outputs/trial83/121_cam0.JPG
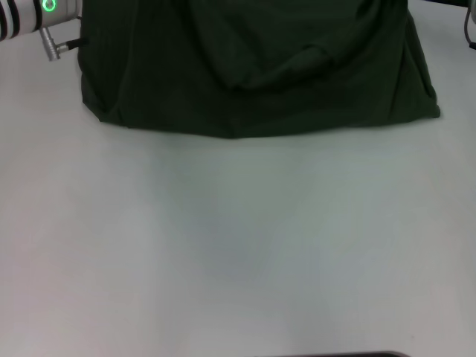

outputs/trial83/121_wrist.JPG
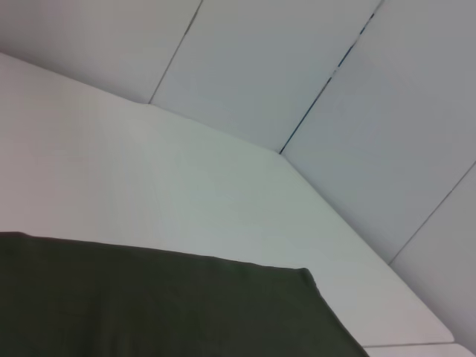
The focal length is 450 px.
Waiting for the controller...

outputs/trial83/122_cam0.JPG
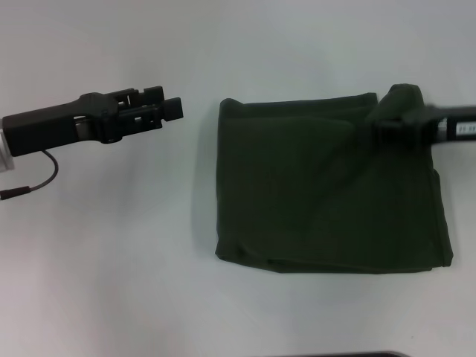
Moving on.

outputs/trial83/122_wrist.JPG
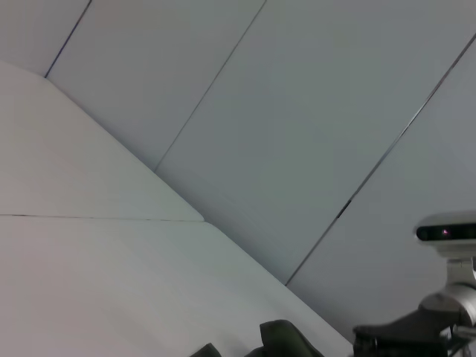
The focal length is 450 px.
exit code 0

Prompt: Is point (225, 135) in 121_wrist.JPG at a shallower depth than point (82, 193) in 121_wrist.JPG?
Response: No.

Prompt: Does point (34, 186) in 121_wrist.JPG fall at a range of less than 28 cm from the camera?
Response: No.

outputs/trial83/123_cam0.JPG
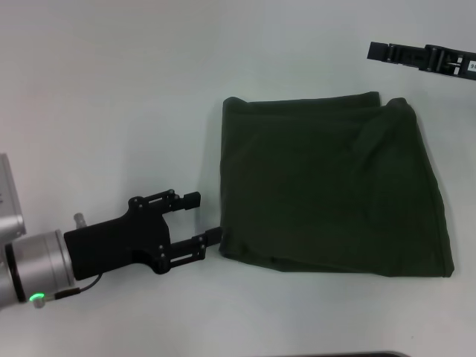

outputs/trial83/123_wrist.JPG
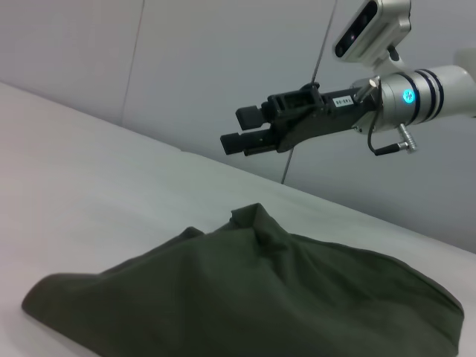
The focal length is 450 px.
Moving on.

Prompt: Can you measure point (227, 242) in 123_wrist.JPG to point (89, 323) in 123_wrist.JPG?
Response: approx 11.0 cm

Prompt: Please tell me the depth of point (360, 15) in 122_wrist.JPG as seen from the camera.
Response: Looks like 88.9 cm.

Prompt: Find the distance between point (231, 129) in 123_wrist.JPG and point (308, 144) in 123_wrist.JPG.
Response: That's roughly 16.0 cm.

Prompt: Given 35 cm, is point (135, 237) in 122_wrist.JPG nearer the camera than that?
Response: No.

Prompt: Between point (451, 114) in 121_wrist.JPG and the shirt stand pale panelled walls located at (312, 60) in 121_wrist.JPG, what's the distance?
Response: roughly 32.1 cm

